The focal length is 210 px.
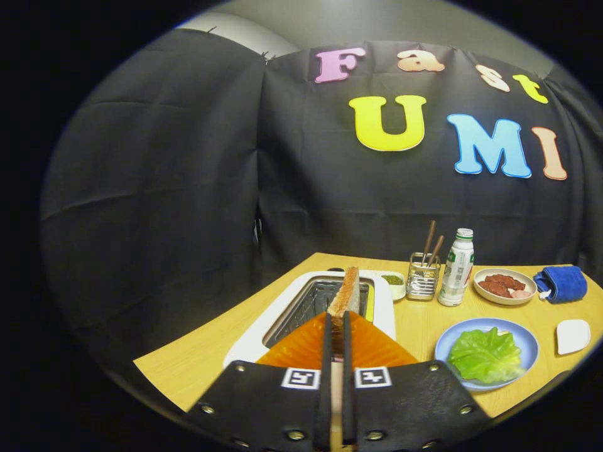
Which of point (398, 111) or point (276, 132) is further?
point (276, 132)

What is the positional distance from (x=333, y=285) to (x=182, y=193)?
2.312ft

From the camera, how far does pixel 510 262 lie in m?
0.50

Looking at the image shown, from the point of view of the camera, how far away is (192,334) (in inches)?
13.17

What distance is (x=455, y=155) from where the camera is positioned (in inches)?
22.90

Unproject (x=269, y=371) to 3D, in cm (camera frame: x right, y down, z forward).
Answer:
(-1.6, 6.5, 6.1)

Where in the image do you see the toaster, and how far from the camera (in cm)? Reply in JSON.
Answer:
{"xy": [255, 339], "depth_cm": 13.4}

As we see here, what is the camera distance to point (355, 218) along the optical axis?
79.5cm

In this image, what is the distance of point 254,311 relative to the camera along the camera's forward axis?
1.437 ft

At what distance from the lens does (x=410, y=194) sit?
2.274ft

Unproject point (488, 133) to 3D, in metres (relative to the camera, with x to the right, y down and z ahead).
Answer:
(0.709, -0.451, 0.475)

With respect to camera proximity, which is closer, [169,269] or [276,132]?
[169,269]

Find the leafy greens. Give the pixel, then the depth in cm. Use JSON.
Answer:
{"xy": [485, 355], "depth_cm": 14.6}

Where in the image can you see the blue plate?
(523,336)

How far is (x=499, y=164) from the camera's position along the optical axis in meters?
0.48

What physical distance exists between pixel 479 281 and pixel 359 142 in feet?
2.39

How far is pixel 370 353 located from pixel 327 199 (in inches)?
30.80

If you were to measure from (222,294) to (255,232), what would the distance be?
15.11 inches

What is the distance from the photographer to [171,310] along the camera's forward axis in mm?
645

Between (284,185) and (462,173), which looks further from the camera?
(284,185)
